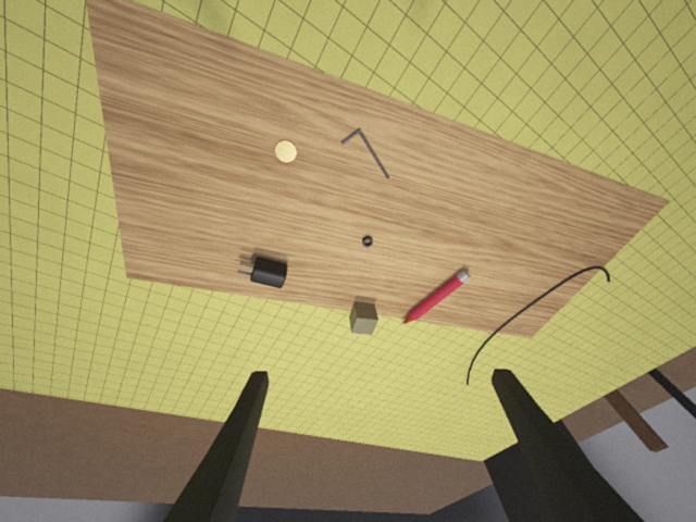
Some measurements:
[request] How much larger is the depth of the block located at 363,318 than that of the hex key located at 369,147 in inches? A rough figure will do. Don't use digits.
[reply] four inches
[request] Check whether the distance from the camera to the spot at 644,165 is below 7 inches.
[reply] no
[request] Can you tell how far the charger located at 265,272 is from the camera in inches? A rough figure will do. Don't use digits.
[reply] fourteen inches
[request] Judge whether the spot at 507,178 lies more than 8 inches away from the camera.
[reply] yes
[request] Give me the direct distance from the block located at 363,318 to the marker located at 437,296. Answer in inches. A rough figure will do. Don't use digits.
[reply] five inches
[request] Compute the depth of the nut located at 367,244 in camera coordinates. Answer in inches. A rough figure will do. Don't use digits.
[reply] fifteen inches
